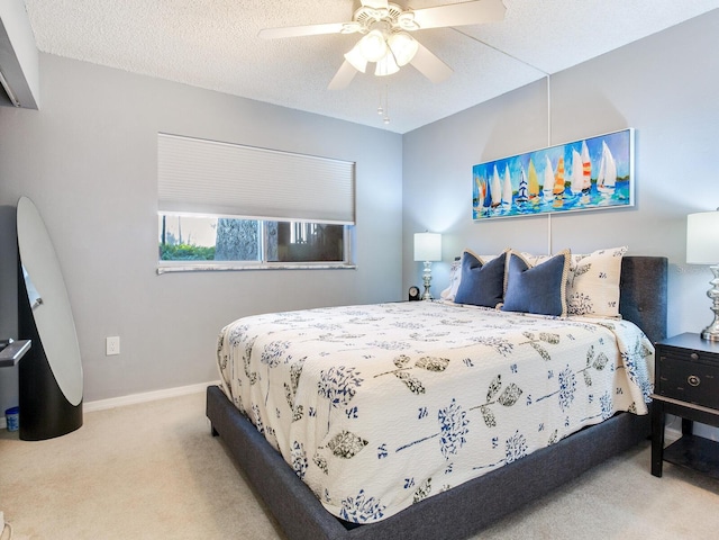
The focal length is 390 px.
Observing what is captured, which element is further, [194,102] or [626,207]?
[194,102]

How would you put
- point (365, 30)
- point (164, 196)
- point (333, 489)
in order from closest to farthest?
point (333, 489), point (365, 30), point (164, 196)

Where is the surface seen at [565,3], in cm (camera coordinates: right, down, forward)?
(113, -146, 217)

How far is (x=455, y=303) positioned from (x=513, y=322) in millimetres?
883

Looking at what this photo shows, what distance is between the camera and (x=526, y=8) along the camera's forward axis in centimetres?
221

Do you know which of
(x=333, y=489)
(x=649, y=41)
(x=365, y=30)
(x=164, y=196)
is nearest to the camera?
(x=333, y=489)

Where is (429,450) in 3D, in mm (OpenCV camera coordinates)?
(233, 599, 1311)

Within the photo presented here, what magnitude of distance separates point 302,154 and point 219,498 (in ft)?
9.53

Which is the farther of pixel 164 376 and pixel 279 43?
pixel 164 376

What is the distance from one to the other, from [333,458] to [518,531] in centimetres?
92

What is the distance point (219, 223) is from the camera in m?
3.49

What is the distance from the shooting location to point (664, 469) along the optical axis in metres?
2.04

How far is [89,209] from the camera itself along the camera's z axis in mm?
2846

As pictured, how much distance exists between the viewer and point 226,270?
134 inches

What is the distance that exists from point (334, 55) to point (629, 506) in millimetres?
3027

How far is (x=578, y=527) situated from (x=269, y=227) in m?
3.08

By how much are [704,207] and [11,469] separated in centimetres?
403

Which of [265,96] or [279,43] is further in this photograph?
[265,96]

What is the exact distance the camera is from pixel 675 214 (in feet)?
7.82

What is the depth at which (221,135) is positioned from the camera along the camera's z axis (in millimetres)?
3346

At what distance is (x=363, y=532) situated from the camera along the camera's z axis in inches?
45.9

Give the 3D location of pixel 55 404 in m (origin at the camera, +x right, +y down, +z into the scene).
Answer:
(-1.86, 0.82, 2.42)

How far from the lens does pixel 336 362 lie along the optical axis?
4.54 feet
